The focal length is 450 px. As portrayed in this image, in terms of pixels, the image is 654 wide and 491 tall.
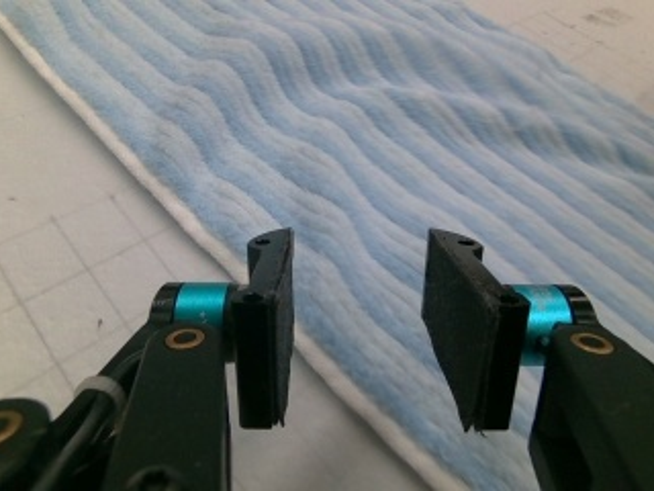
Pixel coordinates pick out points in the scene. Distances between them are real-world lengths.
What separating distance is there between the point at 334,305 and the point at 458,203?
0.251 feet

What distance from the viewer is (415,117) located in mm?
218

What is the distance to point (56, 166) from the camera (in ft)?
0.521

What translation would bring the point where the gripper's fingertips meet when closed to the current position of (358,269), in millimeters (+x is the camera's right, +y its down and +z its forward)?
(4, 1, 43)

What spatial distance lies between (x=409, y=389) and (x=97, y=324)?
9.4 cm

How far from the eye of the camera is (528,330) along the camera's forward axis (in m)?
0.078

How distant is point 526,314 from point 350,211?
0.342ft

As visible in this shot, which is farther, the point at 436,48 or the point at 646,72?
the point at 646,72

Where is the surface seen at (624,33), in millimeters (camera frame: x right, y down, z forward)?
(226, -161, 339)

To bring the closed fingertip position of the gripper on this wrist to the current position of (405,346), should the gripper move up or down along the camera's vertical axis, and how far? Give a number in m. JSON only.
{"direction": "down", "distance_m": 0.025}

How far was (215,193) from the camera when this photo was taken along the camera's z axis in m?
0.165

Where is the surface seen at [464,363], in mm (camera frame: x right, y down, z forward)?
(26, 22, 84)

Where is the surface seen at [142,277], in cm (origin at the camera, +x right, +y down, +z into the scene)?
(-5.8, 1.0, 13.8)

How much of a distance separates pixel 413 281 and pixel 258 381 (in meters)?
0.093

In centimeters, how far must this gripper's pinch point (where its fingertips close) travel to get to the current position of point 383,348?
3.7

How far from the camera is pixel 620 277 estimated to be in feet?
0.583

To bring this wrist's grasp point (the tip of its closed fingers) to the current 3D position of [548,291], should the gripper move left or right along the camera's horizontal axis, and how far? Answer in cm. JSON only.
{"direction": "right", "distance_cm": 3.4}

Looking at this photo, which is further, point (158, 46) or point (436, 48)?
point (436, 48)

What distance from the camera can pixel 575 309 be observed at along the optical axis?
0.261 ft

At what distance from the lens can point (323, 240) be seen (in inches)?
6.34

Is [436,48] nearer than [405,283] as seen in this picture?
No

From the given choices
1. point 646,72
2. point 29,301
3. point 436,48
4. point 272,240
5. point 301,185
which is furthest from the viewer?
point 646,72

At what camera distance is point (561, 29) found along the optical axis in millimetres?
323

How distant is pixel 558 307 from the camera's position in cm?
7.9

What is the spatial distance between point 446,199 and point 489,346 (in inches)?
4.70

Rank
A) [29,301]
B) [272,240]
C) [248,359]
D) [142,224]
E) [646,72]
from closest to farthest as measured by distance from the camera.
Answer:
[248,359]
[272,240]
[29,301]
[142,224]
[646,72]

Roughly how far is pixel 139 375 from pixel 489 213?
0.526 feet
